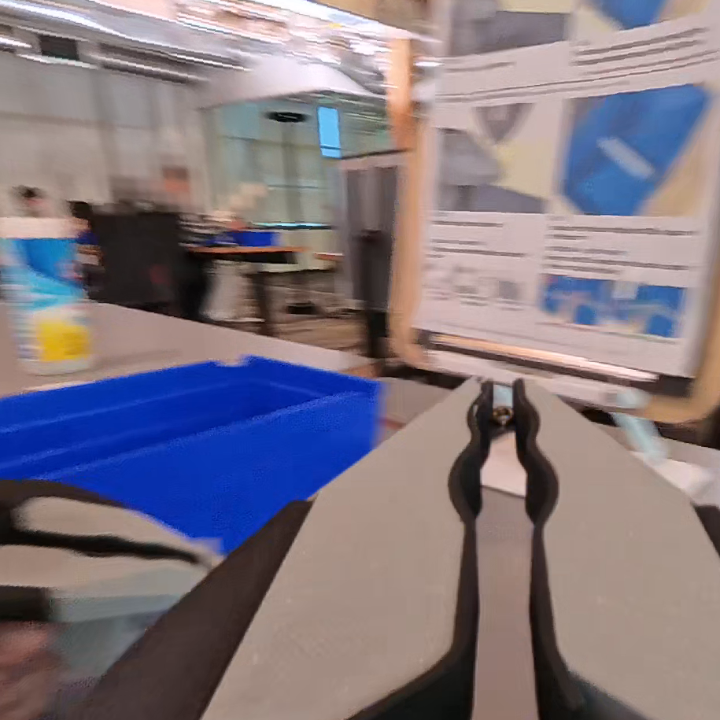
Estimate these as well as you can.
Point (65, 490) vs the instruction board seen at (600, 57), which is nearer the lens?
Options: point (65, 490) | the instruction board seen at (600, 57)

point (65, 490)

Point (633, 710) vs point (160, 322), which is nearer the lens?
Options: point (160, 322) | point (633, 710)

point (633, 710)

Point (431, 703) vs point (448, 250), which is nearer the lens?
Options: point (431, 703) | point (448, 250)

point (431, 703)

Point (600, 166) vs point (166, 419), which is nearer the lens?
Options: point (166, 419) | point (600, 166)

point (600, 166)

I'd like to know the distance between point (431, 703) and point (160, 322).
Options: 703 mm | 1513 mm

1513 mm

